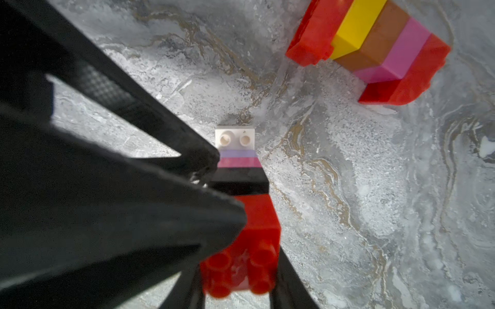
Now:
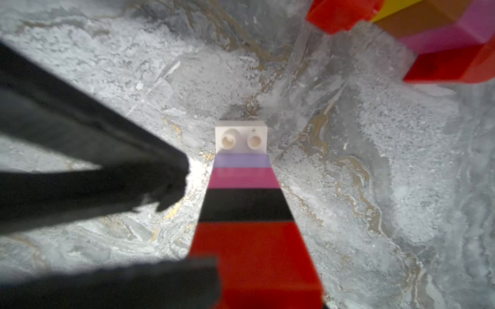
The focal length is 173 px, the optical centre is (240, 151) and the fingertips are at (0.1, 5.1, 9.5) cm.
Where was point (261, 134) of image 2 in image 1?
[250, 134]
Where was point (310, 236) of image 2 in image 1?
[292, 227]
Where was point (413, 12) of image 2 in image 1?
[355, 56]
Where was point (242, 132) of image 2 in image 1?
[236, 133]
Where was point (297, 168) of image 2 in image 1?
[280, 166]
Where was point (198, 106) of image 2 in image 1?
[203, 114]
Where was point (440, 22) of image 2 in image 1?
[373, 63]
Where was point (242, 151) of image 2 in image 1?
[236, 148]
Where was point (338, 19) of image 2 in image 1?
[308, 56]
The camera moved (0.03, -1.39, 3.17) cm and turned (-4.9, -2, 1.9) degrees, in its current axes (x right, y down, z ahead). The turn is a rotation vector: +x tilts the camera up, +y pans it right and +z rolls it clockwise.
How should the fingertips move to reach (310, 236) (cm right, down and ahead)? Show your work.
Same point in image 1: (292, 227)
Lens distortion: small
With the camera's turn undone = (292, 227) rotated by (4.9, 2, -1.9) degrees = (299, 209)
Shift in y = 209 - 236 = -27 px
Pixels from centre = 209 - 151 = 58 px
Depth = (focal length · move down - pixels from centre · move ahead) / shift = (173 · (-1.39) - 58 · 3.17) / (-27) = (-240.47 - 183.86) / (-27) = -424.33 / (-27) = 15.7 cm
Right of the camera ≈ 6.4 cm
Down from the camera ≈ 7.3 cm
From the fingertips = (right, down, depth) - fingertips = (6.4, 7.3, 15.7) - (0.1, 5.1, 9.5) = (6.3, 2.2, 6.2) cm
Is that point where the fingertips would close? no
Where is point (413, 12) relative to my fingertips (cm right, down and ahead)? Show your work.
Same point in image 1: (355, 56)
Lens distortion: small
With the camera's turn undone = (355, 56) rotated by (4.9, 2, -1.9) degrees = (367, 29)
Shift in x = 367 - 413 = -46 px
Pixels from centre = 367 - 240 = 127 px
Depth = (focal length · move right - pixels from centre · move ahead) / shift = (173 · 0.03 - 127 · 3.17) / (-46) = (5.19 - 402.59) / (-46) = -397.4 / (-46) = 8.6 cm
Right of the camera ≈ 8.6 cm
Down from the camera ≈ -6.5 cm
From the fingertips = (right, down, depth) - fingertips = (8.6, -6.5, 8.6) - (0.1, 5.1, 9.5) = (8.5, -11.6, -0.9) cm
Is that point where the fingertips would close? no
